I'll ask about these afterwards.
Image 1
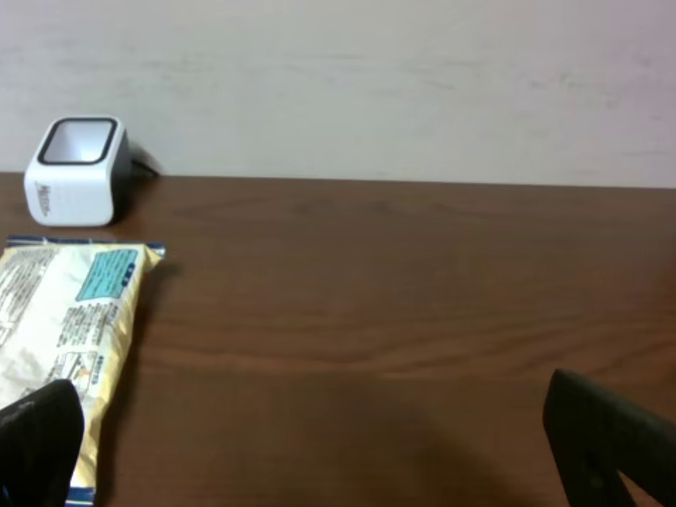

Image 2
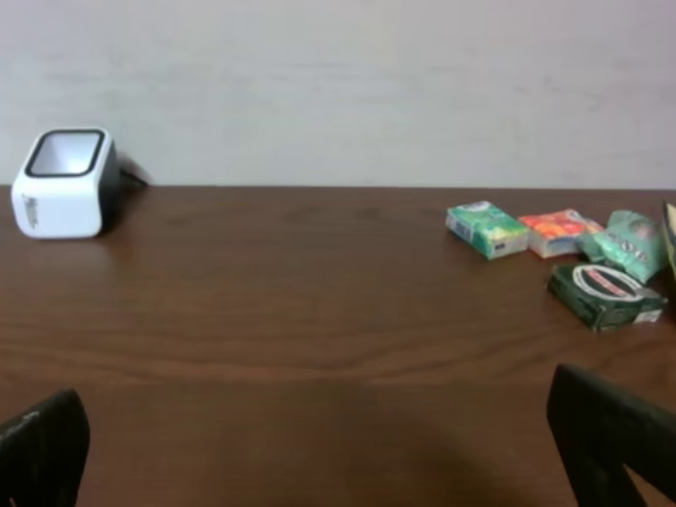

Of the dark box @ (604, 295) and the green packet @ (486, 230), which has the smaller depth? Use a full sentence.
Looking at the dark box @ (604, 295) and the green packet @ (486, 230), the camera sits closer to the dark box.
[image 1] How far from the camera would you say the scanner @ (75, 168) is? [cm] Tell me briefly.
The scanner @ (75, 168) appears at a camera distance of 44.8 cm.
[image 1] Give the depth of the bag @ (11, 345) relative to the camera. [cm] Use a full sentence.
Looking through the camera, the bag @ (11, 345) is about 27.4 cm away.
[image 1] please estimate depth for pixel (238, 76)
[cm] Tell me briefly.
Measured from the camera, pixel (238, 76) is 54.1 cm away.
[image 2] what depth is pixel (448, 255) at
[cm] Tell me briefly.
From the lens, pixel (448, 255) is about 48.6 cm away.
